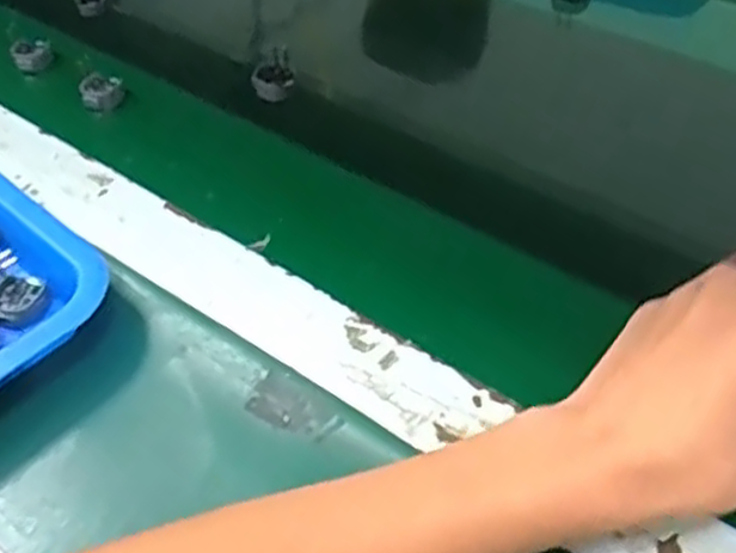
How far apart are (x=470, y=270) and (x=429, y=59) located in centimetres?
86.4

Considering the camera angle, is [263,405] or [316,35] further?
[316,35]

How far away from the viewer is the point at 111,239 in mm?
488

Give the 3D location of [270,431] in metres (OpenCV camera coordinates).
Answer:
(-0.043, 0.068, 0.374)

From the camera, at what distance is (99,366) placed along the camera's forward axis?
414 mm

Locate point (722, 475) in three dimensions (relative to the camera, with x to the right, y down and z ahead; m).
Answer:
(0.122, 0.069, 0.297)

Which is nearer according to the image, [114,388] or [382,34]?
[114,388]

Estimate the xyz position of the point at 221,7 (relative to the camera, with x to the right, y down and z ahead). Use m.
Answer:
(-0.249, -0.457, 1.463)

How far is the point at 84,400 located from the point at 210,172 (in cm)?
18.5

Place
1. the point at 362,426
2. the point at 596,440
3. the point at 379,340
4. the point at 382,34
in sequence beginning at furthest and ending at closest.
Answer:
the point at 382,34, the point at 379,340, the point at 362,426, the point at 596,440

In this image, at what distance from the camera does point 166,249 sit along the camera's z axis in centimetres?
47.6

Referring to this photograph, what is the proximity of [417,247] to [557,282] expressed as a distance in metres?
0.10

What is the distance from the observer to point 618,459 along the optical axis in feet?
0.96

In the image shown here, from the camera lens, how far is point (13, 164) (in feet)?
1.72

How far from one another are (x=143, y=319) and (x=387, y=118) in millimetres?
1056

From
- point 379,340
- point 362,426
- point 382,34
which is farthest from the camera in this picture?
point 382,34

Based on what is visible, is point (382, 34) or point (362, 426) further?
point (382, 34)

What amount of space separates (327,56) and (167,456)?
1093 millimetres

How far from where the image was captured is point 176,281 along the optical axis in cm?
46.1

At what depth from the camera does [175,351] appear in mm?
410

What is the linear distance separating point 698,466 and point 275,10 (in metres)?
1.45

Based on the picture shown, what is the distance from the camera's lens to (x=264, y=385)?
1.284 ft

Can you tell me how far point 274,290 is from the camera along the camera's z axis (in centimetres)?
43.6
